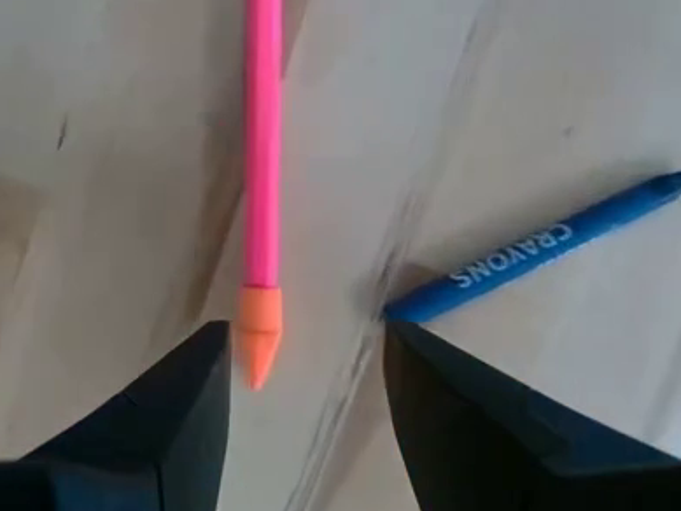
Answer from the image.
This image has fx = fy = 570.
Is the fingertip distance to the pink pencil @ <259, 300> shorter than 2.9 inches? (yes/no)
Yes.

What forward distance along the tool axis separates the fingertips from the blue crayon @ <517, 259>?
About 3.7 centimeters along the axis.

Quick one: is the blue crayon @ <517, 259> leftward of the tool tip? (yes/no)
No.

